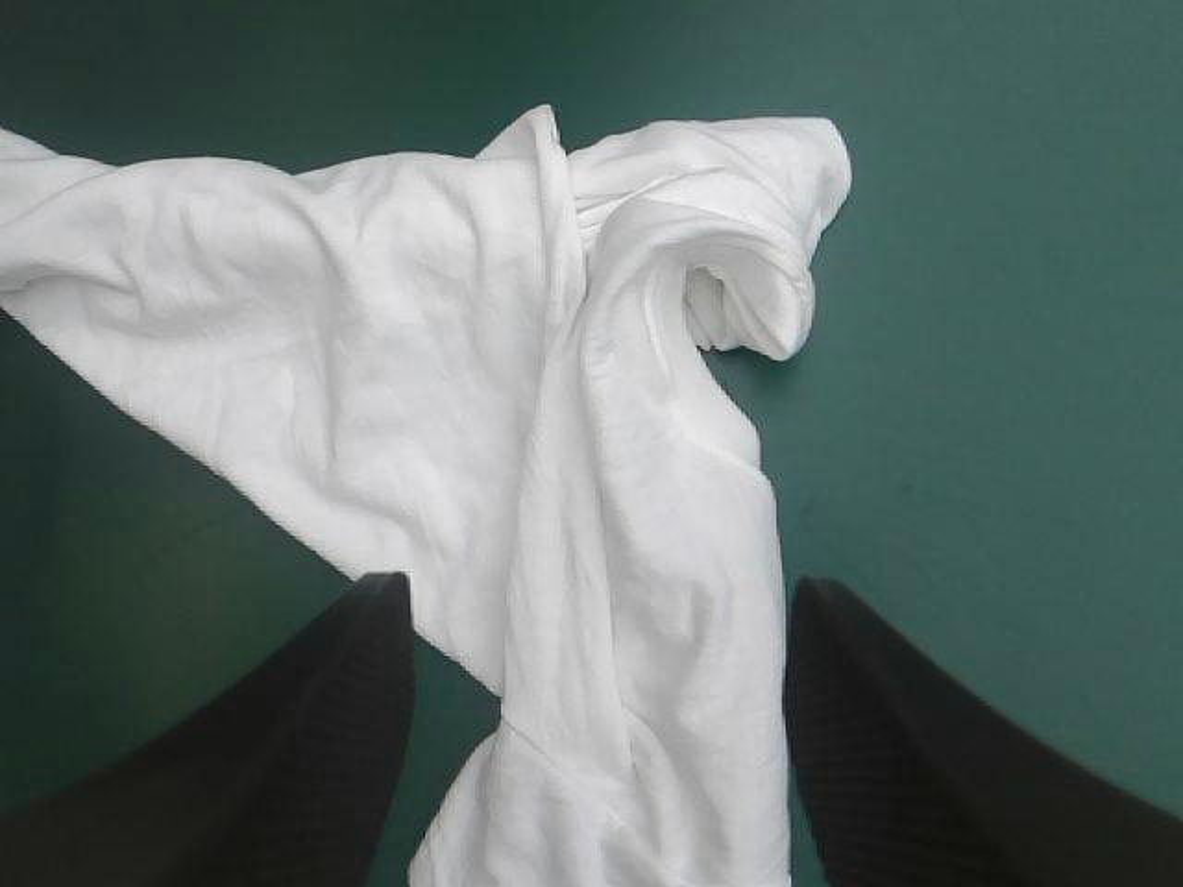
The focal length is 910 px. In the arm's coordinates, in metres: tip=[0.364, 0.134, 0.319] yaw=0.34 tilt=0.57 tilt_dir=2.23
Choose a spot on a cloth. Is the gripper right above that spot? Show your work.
Cloth: pixel (433, 355)
Where the gripper would land: (706, 595)
Offset right in the picture ≈ -0.112 m
Offset up in the picture ≈ 0.094 m
Picture right, in the arm's axes = (cos(yaw), sin(yaw)) = (cos(0.34), sin(0.34)) = (0.943, 0.333)
Picture up, in the arm's axes = (-sin(yaw), cos(yaw)) = (-0.333, 0.943)
Move = offset right × picture right + offset up × picture up = -0.112 × (0.943, 0.333) + 0.094 × (-0.333, 0.943) = (-0.137, 0.051) m
Target = tip + move = (0.364, 0.134) + (-0.137, 0.051) = (0.227, 0.185) m
Length of the move = √((-0.137)² + 0.051²) = 0.146 m
Lined up (within 0.02 m)? 0.146 ≥ 0.02, so no
